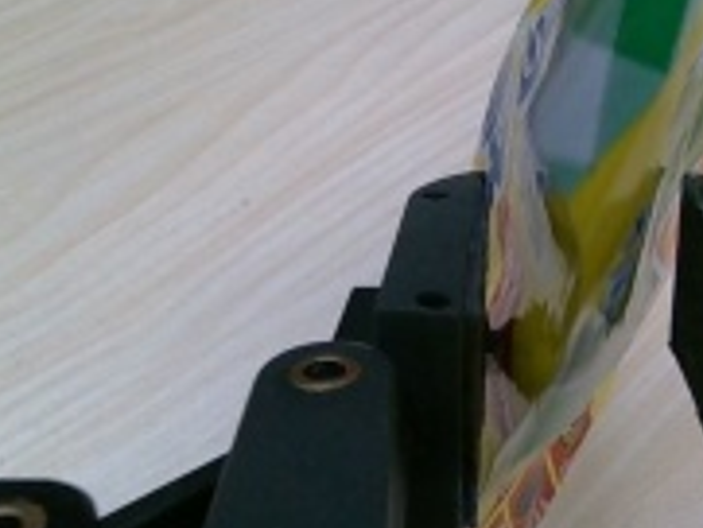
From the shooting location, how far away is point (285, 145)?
28.6 centimetres

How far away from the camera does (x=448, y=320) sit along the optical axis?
0.08 m

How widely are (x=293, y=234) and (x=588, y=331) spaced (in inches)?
6.96

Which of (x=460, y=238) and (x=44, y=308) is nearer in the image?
(x=460, y=238)

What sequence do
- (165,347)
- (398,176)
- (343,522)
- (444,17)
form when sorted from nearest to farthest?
(343,522) < (165,347) < (398,176) < (444,17)

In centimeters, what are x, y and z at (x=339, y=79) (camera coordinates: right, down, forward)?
(-0.3, -6.5, 30.4)

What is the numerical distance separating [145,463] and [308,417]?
16.6 centimetres

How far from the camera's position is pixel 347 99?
0.30 meters

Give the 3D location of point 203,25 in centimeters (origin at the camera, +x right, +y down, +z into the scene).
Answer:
(-5.2, -8.7, 32.2)

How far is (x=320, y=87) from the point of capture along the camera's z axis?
301 millimetres

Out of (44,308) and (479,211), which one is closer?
(479,211)

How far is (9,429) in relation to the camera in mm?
233

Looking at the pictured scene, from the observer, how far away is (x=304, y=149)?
11.21 inches

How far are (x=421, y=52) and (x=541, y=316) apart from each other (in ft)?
0.77

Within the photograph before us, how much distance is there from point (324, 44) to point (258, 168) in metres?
0.06

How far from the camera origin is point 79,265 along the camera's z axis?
0.26 metres

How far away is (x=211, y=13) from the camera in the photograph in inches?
12.83

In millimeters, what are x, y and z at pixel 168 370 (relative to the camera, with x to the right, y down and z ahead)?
(-47, 28, 240)

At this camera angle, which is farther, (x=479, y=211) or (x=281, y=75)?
(x=281, y=75)

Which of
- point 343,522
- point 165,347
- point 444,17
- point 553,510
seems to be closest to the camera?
point 343,522

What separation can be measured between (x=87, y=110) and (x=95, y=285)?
0.07 metres

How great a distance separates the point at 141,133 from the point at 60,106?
0.03 m

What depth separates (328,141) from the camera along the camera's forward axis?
287mm
